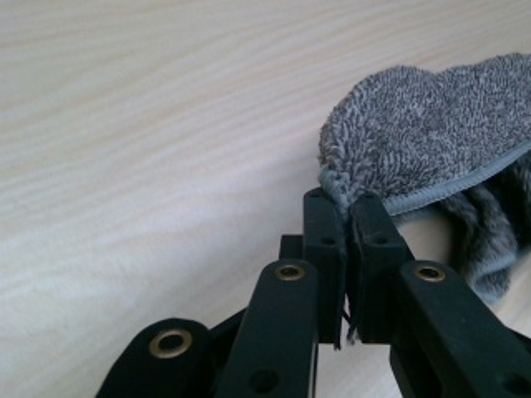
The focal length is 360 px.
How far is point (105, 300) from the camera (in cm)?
14.7
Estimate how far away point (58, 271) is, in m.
0.149
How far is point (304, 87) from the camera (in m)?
0.241
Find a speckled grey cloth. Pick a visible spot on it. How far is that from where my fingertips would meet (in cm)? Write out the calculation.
Where the fingertips would meet: pixel (337, 223), depth: about 11.4 cm
Speckled grey cloth: pixel (468, 136), depth: about 15.4 cm
Forward = object depth - fingertip depth = 15.4 - 11.4 = 4.0 cm
Right of the fingertips: about 6.0 cm
Down from the fingertips: about -3.4 cm
Distance = sqrt(forward^2 + right^2 + down^2) = sqrt(4.0^2 + 6.0^2 + (-3.4)^2) = 8.0 cm
